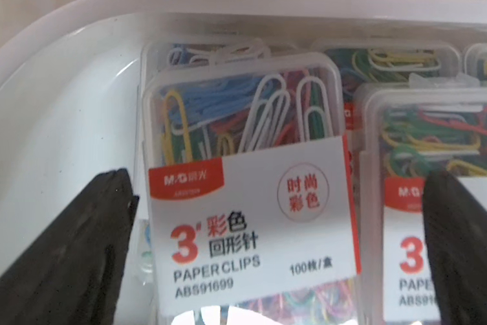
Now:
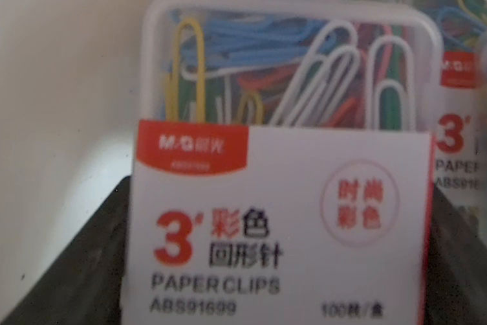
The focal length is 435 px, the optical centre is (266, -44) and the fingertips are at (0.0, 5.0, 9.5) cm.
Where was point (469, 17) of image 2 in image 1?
[359, 74]
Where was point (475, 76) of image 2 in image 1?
[352, 118]
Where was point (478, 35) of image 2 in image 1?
[355, 89]
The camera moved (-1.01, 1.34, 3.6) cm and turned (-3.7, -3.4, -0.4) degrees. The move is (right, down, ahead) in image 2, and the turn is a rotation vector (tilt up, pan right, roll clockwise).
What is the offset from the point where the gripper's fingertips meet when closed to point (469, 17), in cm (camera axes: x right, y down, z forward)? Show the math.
In image 1: (359, 74)
Lens distortion: small
With the camera's turn undone = (359, 74) rotated by (3.7, 3.4, 0.4) degrees = (384, 47)
Disparity in x = 384 - 469 = -85 px
Pixels from centre = 384 - 266 = 118 px
Depth = (focal length · move right - pixels from centre · move ahead) / disparity = (435 · (-1.01) - 118 · 3.6) / (-85) = (-439.35 - 424.8) / (-85) = -864.15 / (-85) = 10.2 cm
Right of the camera = (x - centre x) · depth / focal length = (469 - 266) · 10.2 / 435 = 4.8 cm
Down from the camera = (y - centre y) · depth / focal length = (17 - (-44)) · 10.2 / 435 = 1.4 cm
From the fingertips = (right, down, depth) - fingertips = (4.8, 1.4, 10.2) - (0.0, 5.0, 9.5) = (4.8, -3.6, 0.7) cm
Between the fingers? no
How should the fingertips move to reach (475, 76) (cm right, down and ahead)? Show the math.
In image 1: (352, 118)
Lens distortion: small
With the camera's turn undone = (352, 118) rotated by (3.7, 3.4, 0.4) degrees = (376, 89)
Disparity in x = 376 - 475 = -99 px
Pixels from centre = 376 - 266 = 110 px
Depth = (focal length · move right - pixels from centre · move ahead) / disparity = (435 · (-1.01) - 110 · 3.6) / (-99) = (-439.35 - 396) / (-99) = -835.35 / (-99) = 8.4 cm
Right of the camera = (x - centre x) · depth / focal length = (475 - 266) · 8.4 / 435 = 4.0 cm
Down from the camera = (y - centre y) · depth / focal length = (76 - (-44)) · 8.4 / 435 = 2.3 cm
From the fingertips = (right, down, depth) - fingertips = (4.0, 2.3, 8.4) - (0.0, 5.0, 9.5) = (4.0, -2.7, -1.1) cm
Between the fingers? no
